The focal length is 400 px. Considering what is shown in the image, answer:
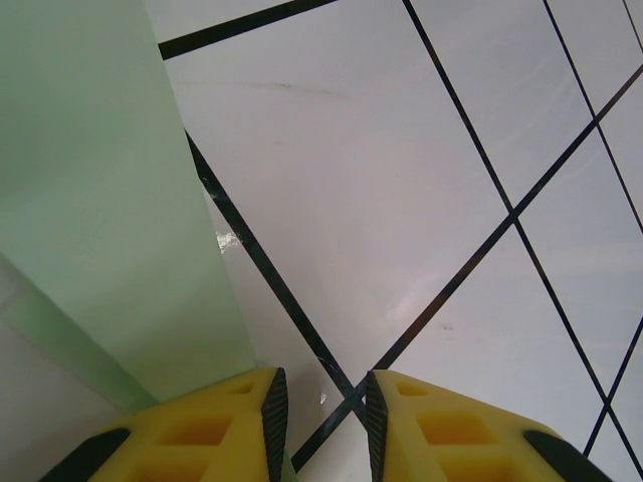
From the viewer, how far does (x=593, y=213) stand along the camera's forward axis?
19.4cm

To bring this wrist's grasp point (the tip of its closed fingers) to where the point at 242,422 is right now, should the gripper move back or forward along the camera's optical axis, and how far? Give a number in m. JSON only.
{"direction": "back", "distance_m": 0.028}

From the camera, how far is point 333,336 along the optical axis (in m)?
0.108

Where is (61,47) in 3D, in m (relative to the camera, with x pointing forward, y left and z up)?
(0.075, 0.049, 0.037)

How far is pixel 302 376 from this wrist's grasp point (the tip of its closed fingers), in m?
0.010

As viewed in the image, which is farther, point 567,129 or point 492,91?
point 567,129

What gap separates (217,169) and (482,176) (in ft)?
0.337

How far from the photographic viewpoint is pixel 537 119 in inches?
6.97

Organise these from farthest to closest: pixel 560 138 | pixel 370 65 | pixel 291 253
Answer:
1. pixel 560 138
2. pixel 370 65
3. pixel 291 253

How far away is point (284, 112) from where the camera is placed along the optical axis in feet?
0.357

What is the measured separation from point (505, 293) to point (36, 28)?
0.156 metres

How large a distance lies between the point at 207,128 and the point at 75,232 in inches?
1.56

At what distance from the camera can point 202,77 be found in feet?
0.320

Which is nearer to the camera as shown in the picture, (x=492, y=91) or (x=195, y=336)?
(x=195, y=336)

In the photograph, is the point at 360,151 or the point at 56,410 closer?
the point at 56,410

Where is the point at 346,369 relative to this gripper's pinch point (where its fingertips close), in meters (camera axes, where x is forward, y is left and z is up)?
(0.015, -0.006, 0.000)

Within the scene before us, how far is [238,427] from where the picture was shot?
65mm

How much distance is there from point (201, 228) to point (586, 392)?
0.582 ft

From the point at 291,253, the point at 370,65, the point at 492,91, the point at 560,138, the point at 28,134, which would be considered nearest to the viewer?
the point at 28,134

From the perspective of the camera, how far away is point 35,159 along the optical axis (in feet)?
0.231

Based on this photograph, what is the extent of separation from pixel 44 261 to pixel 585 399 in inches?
7.93

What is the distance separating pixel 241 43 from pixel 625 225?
218 mm

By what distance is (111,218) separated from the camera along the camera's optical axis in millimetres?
76

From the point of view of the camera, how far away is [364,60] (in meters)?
0.127

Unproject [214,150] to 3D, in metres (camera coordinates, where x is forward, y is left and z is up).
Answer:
(0.097, 0.026, 0.023)

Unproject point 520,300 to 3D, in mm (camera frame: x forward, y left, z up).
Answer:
(154, -78, -22)

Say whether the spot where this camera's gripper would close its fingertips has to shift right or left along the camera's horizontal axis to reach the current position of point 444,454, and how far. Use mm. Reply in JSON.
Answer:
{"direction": "right", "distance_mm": 17}
